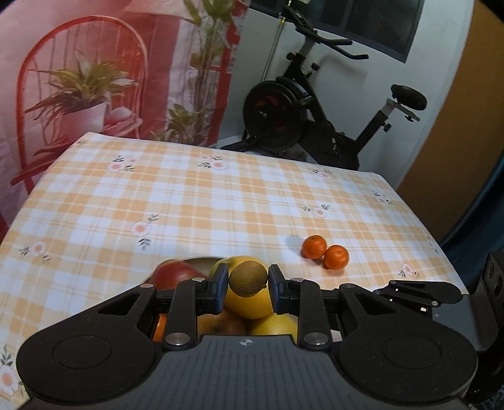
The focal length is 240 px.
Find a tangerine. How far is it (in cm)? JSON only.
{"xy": [314, 248], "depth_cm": 33.0}
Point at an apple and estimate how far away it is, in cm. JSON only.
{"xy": [170, 272], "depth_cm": 21.1}
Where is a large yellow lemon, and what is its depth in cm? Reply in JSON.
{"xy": [275, 323], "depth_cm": 20.1}
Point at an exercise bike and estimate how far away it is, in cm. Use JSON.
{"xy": [277, 106], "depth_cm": 133.4}
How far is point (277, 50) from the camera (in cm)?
142.9
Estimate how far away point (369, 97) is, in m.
1.196
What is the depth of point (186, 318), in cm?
7.0
